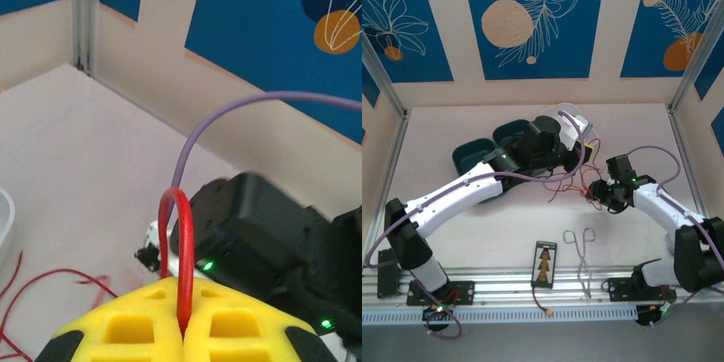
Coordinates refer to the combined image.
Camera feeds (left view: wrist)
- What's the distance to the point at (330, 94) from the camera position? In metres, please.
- 0.506 m
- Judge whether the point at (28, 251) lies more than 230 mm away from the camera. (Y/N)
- Y
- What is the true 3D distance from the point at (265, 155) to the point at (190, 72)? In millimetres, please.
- 219 mm
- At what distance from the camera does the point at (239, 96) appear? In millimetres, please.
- 593 mm
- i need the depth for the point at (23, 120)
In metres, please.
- 0.559 m
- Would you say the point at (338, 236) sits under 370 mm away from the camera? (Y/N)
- Y
